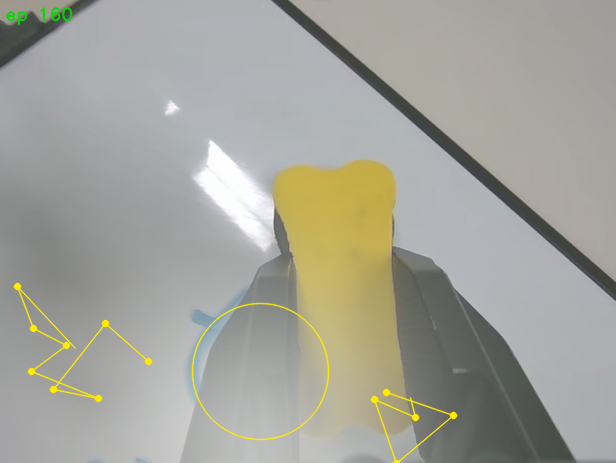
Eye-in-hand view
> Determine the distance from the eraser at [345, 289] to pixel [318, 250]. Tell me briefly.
Somewhere around 11 millimeters.
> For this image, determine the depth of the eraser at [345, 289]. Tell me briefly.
I'd say 93 millimeters.
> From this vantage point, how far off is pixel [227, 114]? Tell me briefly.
Its depth is about 126 millimeters.
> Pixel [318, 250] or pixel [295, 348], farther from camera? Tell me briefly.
That's pixel [318, 250].
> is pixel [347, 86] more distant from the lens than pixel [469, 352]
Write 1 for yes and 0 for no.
1
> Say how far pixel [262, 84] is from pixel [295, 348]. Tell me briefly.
About 92 millimeters, straight-line.
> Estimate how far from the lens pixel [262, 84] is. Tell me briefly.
Approximately 129 millimeters.
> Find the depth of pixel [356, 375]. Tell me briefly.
Looks like 89 millimeters.
